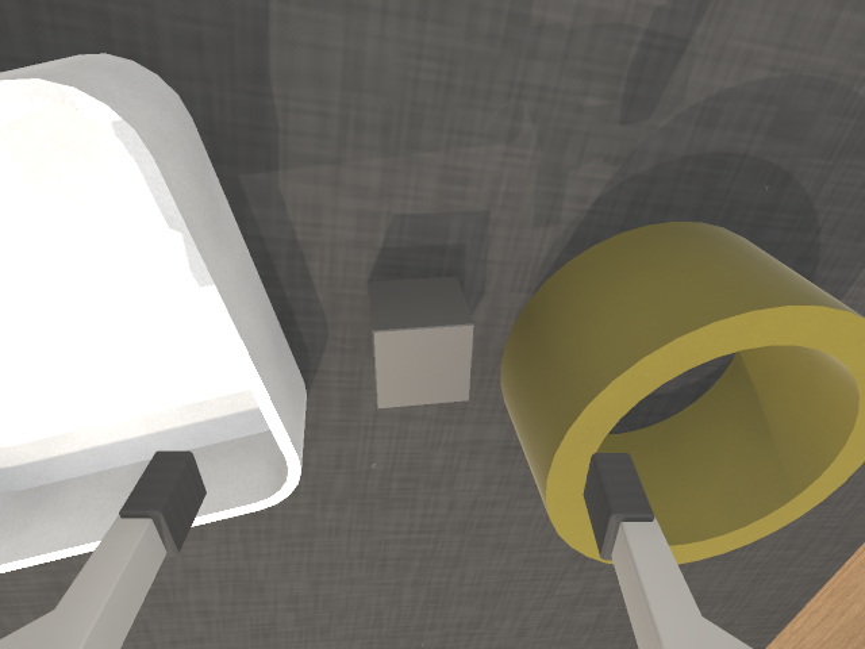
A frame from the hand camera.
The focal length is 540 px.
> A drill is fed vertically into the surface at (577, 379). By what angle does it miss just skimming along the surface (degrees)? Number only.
0
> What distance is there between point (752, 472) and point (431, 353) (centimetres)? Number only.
11.7
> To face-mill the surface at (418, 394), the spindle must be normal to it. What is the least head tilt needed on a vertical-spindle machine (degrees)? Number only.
0
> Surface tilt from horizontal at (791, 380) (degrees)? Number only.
90
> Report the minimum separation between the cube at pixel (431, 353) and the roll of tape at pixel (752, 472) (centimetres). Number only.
1.7
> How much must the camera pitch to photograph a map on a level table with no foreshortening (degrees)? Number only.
34
